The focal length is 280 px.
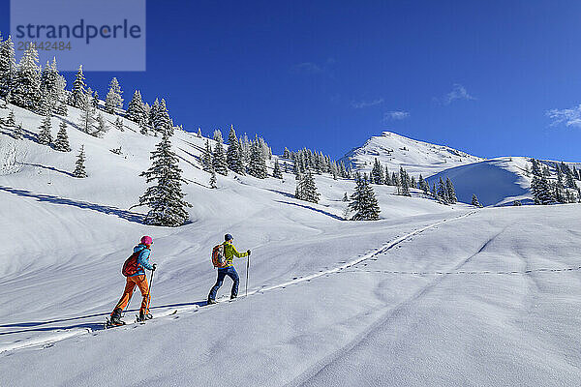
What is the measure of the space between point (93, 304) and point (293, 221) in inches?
816

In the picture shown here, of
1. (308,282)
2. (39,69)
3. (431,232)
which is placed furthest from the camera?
(39,69)

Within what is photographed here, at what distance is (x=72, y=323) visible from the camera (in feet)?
21.7

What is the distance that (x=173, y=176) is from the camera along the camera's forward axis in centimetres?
2772

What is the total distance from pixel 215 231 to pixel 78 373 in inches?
735

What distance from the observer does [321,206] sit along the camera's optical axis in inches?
2045

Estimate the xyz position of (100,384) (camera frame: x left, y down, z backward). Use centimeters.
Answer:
(224, 225, -333)

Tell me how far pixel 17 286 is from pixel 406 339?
15198 mm

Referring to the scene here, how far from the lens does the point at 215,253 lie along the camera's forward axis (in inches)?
323

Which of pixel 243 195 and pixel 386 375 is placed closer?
pixel 386 375

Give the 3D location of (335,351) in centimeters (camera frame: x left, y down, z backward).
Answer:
(-60, 210, -376)

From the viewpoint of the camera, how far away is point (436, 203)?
6988 cm

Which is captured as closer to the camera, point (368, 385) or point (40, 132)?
point (368, 385)

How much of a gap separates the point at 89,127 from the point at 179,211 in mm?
47324

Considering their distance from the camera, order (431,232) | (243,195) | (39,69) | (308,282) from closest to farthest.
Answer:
(308,282) < (431,232) < (243,195) < (39,69)

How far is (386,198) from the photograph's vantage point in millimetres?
66438

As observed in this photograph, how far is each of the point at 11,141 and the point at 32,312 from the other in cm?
4439

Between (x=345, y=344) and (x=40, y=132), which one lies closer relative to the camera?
(x=345, y=344)

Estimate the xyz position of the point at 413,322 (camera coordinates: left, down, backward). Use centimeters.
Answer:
(-204, 213, -467)

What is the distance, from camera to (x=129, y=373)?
3521 mm

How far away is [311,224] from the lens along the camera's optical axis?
25828 millimetres

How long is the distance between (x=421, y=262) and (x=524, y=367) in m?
7.49

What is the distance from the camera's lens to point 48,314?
774cm
